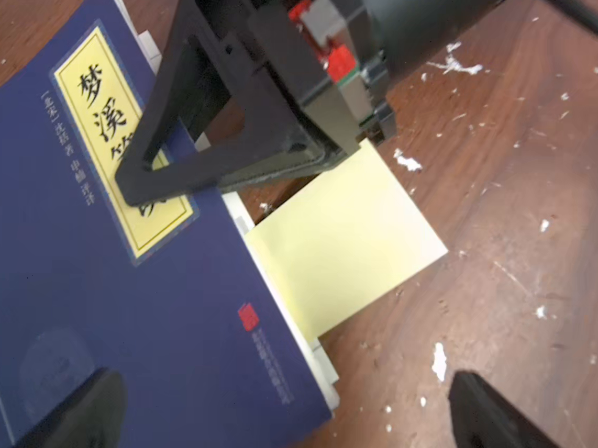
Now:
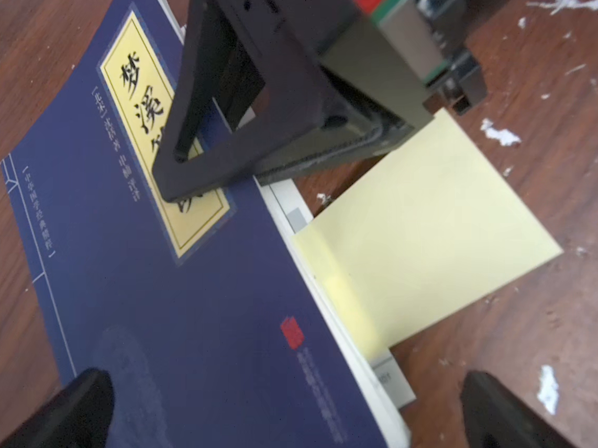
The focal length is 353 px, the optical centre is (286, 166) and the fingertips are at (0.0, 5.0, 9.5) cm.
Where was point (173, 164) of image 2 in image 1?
[140, 172]
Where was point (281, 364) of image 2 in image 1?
[236, 344]
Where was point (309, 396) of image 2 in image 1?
[261, 368]
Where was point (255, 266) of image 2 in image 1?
[211, 261]
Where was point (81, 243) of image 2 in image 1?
[10, 244]
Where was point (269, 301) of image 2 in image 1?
[226, 293]
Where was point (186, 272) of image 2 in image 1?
[143, 271]
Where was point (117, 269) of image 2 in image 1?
[55, 271]
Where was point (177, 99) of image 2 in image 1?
[147, 114]
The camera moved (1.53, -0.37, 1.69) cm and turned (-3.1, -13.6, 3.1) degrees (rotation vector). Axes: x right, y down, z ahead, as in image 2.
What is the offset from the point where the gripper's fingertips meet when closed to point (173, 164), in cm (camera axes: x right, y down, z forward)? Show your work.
In image 1: (140, 172)
Lens distortion: small
Without the rotation = (140, 172) rotated by (3.1, 13.6, -3.1) degrees = (231, 158)
Parallax in x = 231 - 173 = 58 px
Pixels from centre = 231 - 286 = -55 px
Depth = (focal length × move right - pixels from centre × move ahead) / parallax = (353 × 1.53 - (-55) × 1.69) / 58 = (540.09 - (-92.95)) / 58 = 633.04 / 58 = 10.9 cm
Right of the camera = (x - centre x) × depth / focal length = (173 - 286) × 10.9 / 353 = -3.5 cm
Down from the camera = (y - centre y) × depth / focal length = (164 - 166) × 10.9 / 353 = -0.1 cm
From the fingertips = (right, down, depth) - fingertips = (-3.5, -0.1, 10.9) - (0.0, 5.0, 9.5) = (-3.5, -5.1, 1.4) cm
Would the fingertips close on that exact spot? no
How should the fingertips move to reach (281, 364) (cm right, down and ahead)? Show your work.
In image 1: (236, 344)
Lens distortion: small
Without the rotation = (236, 344) rotated by (3.1, 13.6, -3.1) degrees = (329, 320)
Parallax in x = 329 - 281 = 48 px
Pixels from centre = 329 - 286 = 43 px
Depth = (focal length × move right - pixels from centre × move ahead) / parallax = (353 × 1.53 - 43 × 1.69) / 48 = (540.09 - 72.67) / 48 = 467.42 / 48 = 9.7 cm
Right of the camera ≈ -0.1 cm
Down from the camera ≈ 5.1 cm
From the fingertips = (right, down, depth) - fingertips = (-0.1, 5.1, 9.7) - (0.0, 5.0, 9.5) = (-0.1, 0.1, 0.2) cm
Would the fingertips close on that exact spot? yes
